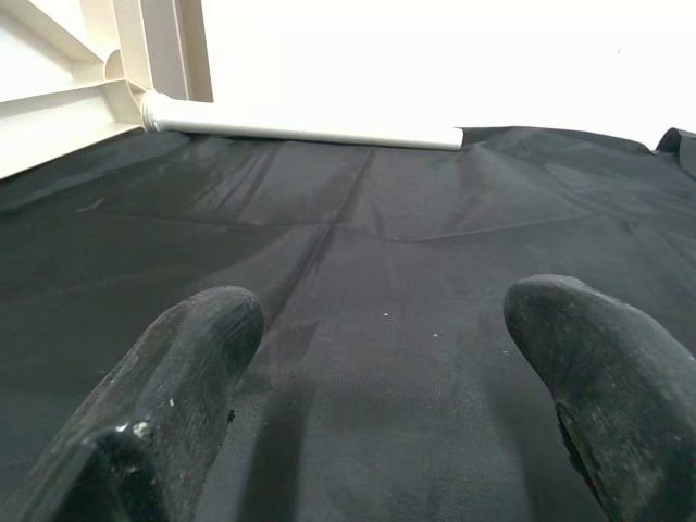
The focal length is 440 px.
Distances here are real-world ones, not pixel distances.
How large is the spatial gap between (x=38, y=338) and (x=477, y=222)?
25.0 centimetres

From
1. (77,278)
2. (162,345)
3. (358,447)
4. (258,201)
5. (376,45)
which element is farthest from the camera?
(376,45)

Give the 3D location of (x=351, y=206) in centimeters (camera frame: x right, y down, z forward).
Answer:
(0.3, -3.6, 32.4)

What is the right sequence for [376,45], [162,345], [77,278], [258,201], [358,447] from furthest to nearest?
[376,45]
[258,201]
[77,278]
[358,447]
[162,345]

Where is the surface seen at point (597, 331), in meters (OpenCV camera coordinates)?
(0.041, 0.013, 0.072)

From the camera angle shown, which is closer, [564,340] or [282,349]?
[564,340]

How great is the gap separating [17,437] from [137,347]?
0.10 metres

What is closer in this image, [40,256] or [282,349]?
[282,349]

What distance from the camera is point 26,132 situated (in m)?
0.37

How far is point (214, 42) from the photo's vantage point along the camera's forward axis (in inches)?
21.49

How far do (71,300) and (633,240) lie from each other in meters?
0.32

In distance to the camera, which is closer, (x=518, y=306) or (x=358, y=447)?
(x=518, y=306)

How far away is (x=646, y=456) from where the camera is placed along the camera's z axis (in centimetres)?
6.2

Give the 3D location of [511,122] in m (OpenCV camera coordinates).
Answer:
(0.190, -0.154, 0.510)

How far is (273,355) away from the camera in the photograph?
0.17 meters

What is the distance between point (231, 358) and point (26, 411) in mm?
106

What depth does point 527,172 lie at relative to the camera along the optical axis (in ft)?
1.33

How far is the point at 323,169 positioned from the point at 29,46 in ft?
0.86

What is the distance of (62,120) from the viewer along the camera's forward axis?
406 millimetres

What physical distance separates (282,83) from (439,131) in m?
0.20

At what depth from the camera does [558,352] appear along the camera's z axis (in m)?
0.08

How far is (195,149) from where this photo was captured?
471mm

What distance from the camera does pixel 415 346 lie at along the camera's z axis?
7.01 inches
